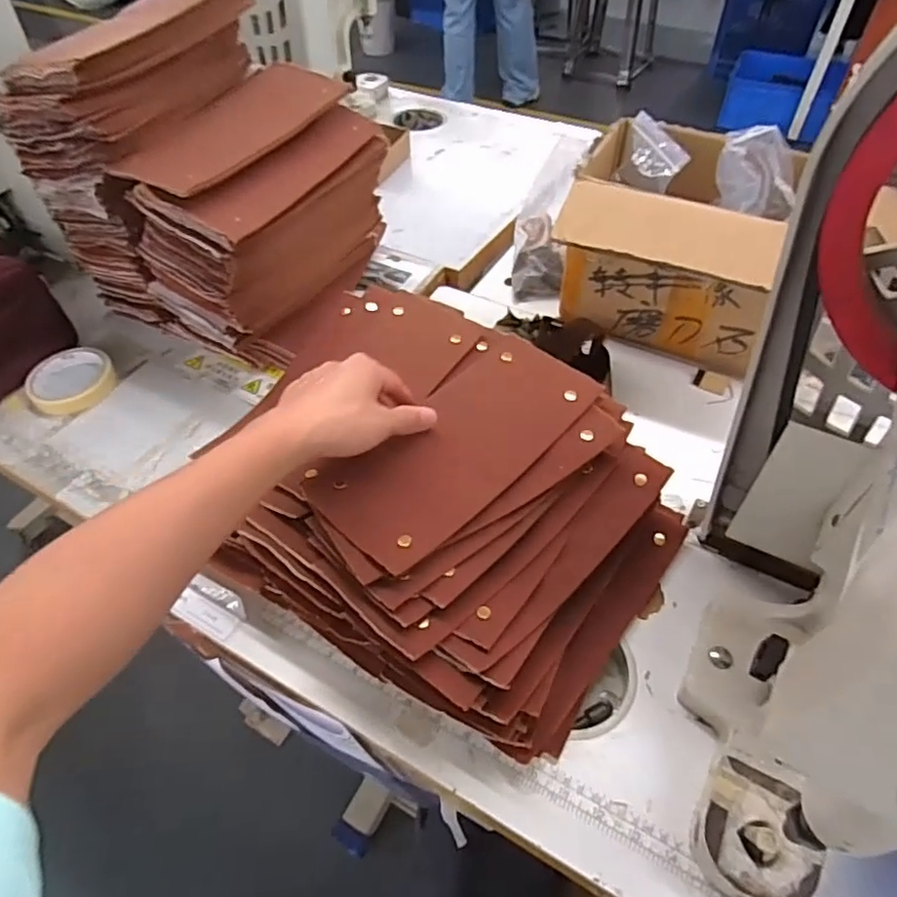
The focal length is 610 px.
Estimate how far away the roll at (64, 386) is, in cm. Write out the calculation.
Endpoints: (27, 402), (113, 363)
Real size ≈ 10.8 cm
Apparent size = √((113 - 27)² + (402 - 363)²) = 94 px
Distance = focal length × real size / apparent size = 610 × 10.8 / 94 = 70.1 cm
